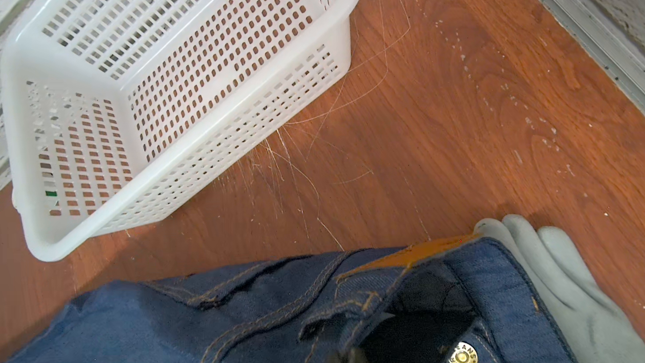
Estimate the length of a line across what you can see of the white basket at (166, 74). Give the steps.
Physical span ≈ 32.4 cm
Opposite edges: (2, 98), (315, 98)
Span in the image = 315 - 2 = 313 px
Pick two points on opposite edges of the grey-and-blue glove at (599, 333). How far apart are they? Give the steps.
Physical span ≈ 4.1 cm
Opposite edges: (572, 352), (626, 316)
Span in the image = √((626 - 572)² + (352 - 316)²) = 65 px
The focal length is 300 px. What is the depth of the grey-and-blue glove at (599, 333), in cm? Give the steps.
Distance from the camera = focal length × physical span / span in the image = 300 × 4.1 / 65 = 18.9 cm
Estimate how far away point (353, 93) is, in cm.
29.4
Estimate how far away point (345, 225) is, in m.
0.276
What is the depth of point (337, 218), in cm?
28.0
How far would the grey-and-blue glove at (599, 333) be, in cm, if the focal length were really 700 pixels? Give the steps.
Distance from the camera = focal length × physical span / span in the image = 700 × 4.1 / 65 = 44.2 cm
